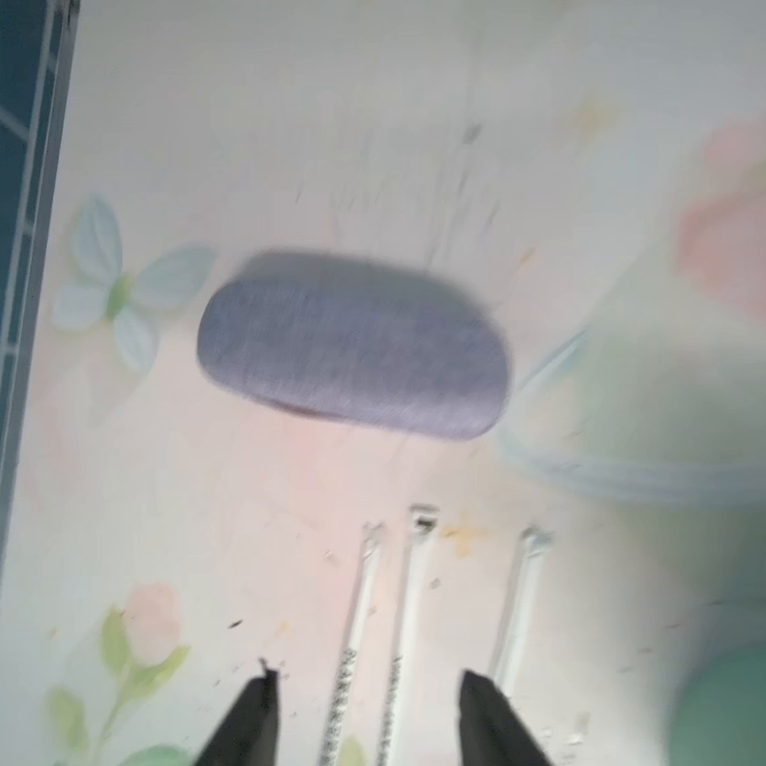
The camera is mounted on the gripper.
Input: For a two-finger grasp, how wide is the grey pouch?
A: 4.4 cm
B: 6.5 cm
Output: B
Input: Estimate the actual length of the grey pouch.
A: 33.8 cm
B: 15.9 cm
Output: B
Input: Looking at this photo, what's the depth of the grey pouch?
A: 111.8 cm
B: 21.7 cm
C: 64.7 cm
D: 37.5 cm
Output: B
